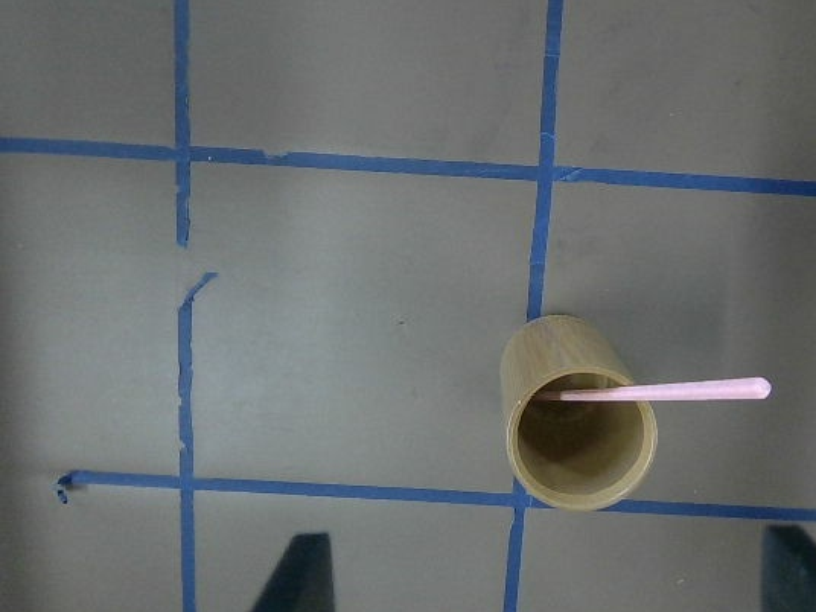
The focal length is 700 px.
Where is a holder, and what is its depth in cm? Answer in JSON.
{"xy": [579, 434], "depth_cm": 46.7}
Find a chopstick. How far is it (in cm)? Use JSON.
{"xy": [670, 392], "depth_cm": 33.8}
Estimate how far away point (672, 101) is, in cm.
47.1
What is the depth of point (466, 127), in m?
0.47
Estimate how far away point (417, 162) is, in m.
0.48
